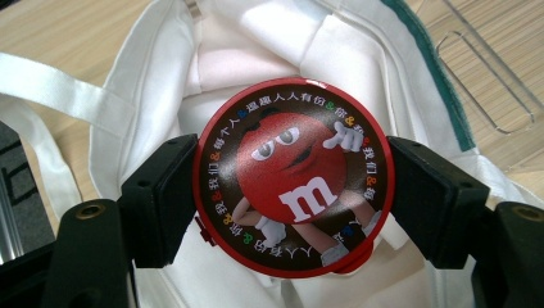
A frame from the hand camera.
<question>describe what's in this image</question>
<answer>A gripper's two black fingers are around a round red-rimmed container with a red M&M's character on it, above an open white fabric bag on a wood-look surface.</answer>
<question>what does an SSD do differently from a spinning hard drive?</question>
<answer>An SSD stores data in flash memory with no moving parts, so it's usually much faster.</answer>
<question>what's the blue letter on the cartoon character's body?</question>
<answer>The letter on the character is white, not blue.</answer>
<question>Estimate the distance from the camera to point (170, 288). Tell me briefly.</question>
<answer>Depth: 17.8 centimeters.</answer>
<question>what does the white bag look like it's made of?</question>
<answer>fabric, probably canvas or cotton</answer>
